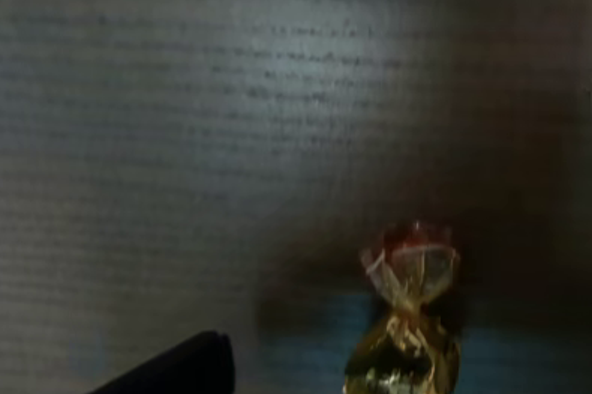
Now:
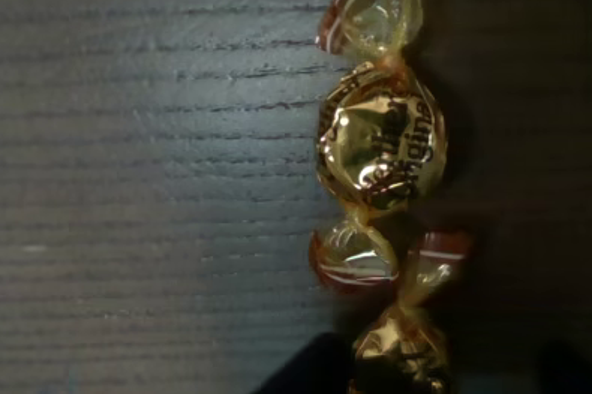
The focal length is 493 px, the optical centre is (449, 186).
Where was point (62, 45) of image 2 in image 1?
out of view
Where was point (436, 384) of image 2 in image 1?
moved
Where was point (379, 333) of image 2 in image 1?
moved
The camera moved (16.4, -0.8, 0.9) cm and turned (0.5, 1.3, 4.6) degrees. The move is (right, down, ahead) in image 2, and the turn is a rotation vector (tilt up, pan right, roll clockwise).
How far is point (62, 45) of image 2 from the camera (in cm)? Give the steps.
Match in image 1: out of view, so can't triangulate
Depth ≈ 8.5 cm
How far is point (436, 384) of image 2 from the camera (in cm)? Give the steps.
Match in image 1: it moved, so can't triangulate
Depth ≈ 8.4 cm
